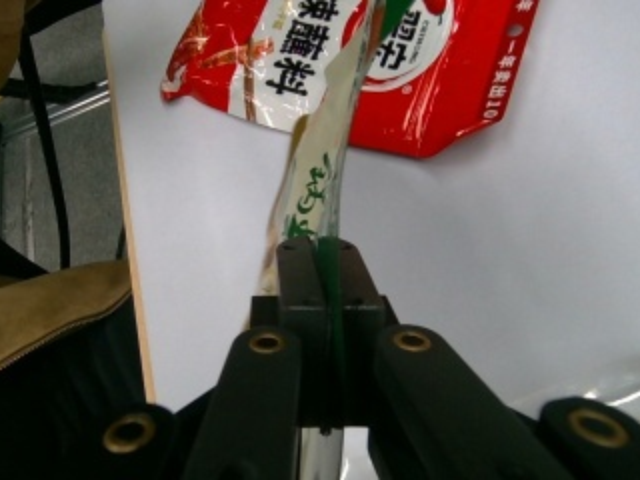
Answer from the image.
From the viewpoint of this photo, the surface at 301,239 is 12cm away.
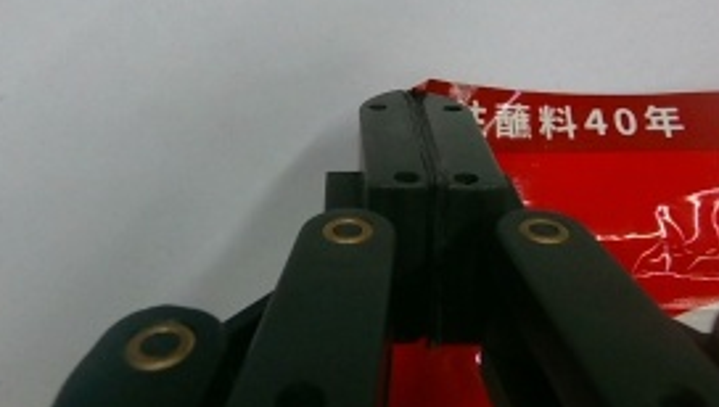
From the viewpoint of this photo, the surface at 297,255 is 7cm away.
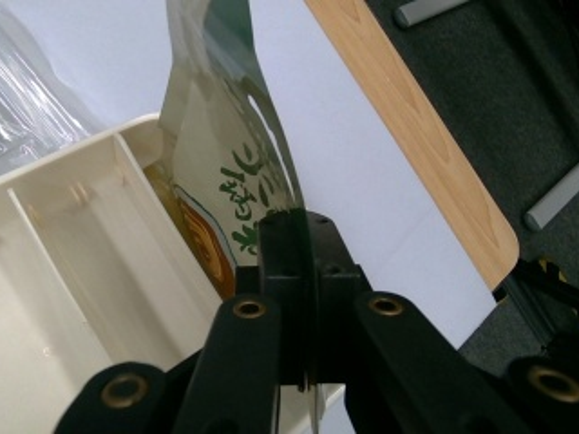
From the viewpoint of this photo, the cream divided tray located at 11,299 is 19cm away.
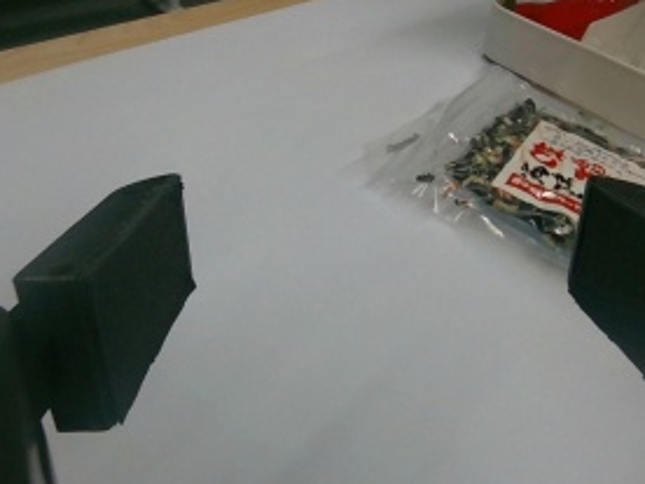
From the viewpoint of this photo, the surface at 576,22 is 41cm away.
